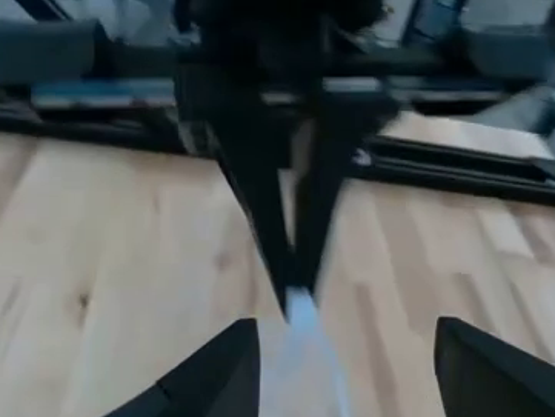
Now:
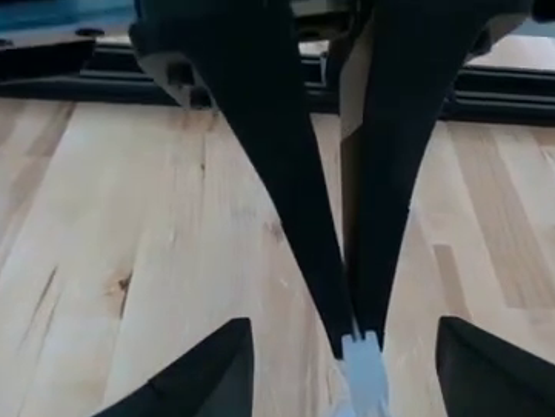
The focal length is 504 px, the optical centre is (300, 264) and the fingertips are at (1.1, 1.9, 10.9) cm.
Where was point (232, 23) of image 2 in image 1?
[240, 109]
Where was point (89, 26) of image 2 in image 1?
[144, 100]
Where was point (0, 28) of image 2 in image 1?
[80, 95]
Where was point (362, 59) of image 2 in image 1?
[315, 135]
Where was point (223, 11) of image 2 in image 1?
[236, 102]
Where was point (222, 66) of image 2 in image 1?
[231, 132]
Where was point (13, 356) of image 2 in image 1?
out of view
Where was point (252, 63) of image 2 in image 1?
[249, 132]
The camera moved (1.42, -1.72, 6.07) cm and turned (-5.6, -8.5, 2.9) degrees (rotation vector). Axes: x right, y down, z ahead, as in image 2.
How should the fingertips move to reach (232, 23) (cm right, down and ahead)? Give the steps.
Match in image 1: (240, 109)
Lens distortion: small
With the camera's turn undone = (240, 109) rotated by (5.6, 8.5, -2.9) degrees = (305, 56)
Parallax in x = 305 - 232 = 73 px
Pixels from centre = 305 - 300 = 5 px
Depth = (focal length * move right - pixels from centre * move ahead) / parallax = (504 * 1.42 - 5 * 6.07) / 73 = (715.68 - 30.35) / 73 = 685.33 / 73 = 9.4 cm
Right of the camera = (x - centre x) * depth / focal length = (232 - 300) * 9.4 / 504 = -1.3 cm
Down from the camera = (y - centre y) * depth / focal length = (23 - 264) * 9.4 / 504 = -4.5 cm
From the fingertips = (right, down, depth) - fingertips = (-1.3, -4.5, 9.4) - (1.1, 1.9, 10.9) = (-2.4, -6.4, -1.5) cm
Would the fingertips close on that exact spot? no
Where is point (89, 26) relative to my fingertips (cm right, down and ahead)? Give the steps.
Match in image 1: (144, 100)
Lens distortion: small
With the camera's turn undone = (144, 100) rotated by (5.6, 8.5, -2.9) degrees = (210, 57)
Parallax in x = 210 - 89 = 121 px
Pixels from centre = 210 - 300 = -90 px
Depth = (focal length * move right - pixels from centre * move ahead) / parallax = (504 * 1.42 - (-90) * 6.07) / 121 = (715.68 - (-546.3)) / 121 = 1261.98 / 121 = 10.4 cm
Right of the camera = (x - centre x) * depth / focal length = (89 - 300) * 10.4 / 504 = -4.4 cm
Down from the camera = (y - centre y) * depth / focal length = (26 - 264) * 10.4 / 504 = -4.9 cm
From the fingertips = (right, down, depth) - fingertips = (-4.4, -4.9, 10.4) - (1.1, 1.9, 10.9) = (-5.5, -6.8, -0.5) cm
Would the fingertips close on that exact spot? no
